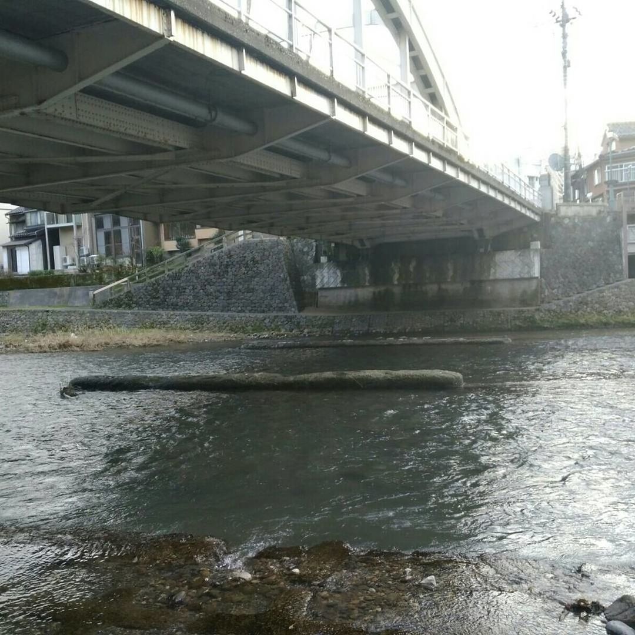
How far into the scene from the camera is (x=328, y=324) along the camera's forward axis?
31.6 m

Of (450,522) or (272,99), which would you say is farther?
(272,99)

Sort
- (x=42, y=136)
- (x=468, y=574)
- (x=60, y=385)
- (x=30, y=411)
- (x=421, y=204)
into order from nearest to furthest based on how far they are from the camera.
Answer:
(x=468, y=574), (x=42, y=136), (x=30, y=411), (x=60, y=385), (x=421, y=204)

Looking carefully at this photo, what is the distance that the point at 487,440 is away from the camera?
9406mm

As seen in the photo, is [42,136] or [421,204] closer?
[42,136]

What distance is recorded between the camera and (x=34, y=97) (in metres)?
7.45

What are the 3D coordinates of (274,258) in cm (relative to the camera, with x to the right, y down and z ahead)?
(-225, -308, 3497)

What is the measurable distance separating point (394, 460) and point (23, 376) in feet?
48.9

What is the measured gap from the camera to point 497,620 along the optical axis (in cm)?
429

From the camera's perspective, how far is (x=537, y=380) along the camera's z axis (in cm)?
1485

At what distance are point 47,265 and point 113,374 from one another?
41.7m

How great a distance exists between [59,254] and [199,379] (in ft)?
147

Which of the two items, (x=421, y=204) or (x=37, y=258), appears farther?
(x=37, y=258)

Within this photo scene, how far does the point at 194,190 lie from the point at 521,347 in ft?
39.3

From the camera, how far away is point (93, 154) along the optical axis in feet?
36.1

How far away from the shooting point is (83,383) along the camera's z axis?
16016mm

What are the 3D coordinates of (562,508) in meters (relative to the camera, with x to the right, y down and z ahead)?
(2.34, 1.82, 6.41)

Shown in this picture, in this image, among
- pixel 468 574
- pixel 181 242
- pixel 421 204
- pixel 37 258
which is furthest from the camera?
pixel 37 258

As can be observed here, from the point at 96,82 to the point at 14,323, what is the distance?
33.2m

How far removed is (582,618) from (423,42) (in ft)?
74.9

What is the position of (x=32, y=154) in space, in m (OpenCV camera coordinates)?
(-4.46, -2.54, 10.49)

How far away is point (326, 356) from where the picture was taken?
22.3 metres

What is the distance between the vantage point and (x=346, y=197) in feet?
63.8
